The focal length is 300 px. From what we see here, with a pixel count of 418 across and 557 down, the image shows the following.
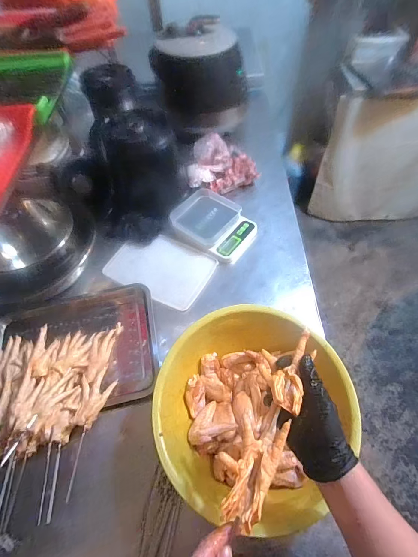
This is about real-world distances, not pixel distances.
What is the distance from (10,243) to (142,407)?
504 millimetres

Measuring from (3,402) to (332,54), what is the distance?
1883 mm

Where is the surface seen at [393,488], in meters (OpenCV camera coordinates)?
(0.707, 0.802, 1.082)

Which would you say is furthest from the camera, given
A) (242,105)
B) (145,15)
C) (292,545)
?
(145,15)

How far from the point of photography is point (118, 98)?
0.861 m

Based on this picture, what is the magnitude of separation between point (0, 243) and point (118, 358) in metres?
0.390

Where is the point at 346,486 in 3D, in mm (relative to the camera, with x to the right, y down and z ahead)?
(150, 226, 310)

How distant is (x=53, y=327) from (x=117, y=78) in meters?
0.676

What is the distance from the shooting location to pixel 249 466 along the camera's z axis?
0.314 meters

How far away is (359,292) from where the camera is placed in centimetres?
158.0

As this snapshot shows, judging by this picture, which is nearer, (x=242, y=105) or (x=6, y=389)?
(x=6, y=389)

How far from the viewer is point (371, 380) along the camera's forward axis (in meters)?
1.309

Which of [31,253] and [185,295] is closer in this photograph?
[185,295]

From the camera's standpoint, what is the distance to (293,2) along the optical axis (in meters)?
1.441

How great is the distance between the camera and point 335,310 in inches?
58.34

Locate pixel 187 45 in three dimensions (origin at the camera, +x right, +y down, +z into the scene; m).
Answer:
(-0.060, -0.690, 0.915)

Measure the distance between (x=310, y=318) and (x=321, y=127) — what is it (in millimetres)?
1469

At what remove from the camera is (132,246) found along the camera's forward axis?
2.559ft

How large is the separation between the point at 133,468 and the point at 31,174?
0.710m

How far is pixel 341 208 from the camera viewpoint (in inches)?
68.14

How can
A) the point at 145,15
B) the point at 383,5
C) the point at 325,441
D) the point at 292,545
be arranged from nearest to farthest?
the point at 325,441 < the point at 292,545 < the point at 383,5 < the point at 145,15

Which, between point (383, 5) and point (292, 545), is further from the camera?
point (383, 5)

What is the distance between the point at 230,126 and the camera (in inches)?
41.18
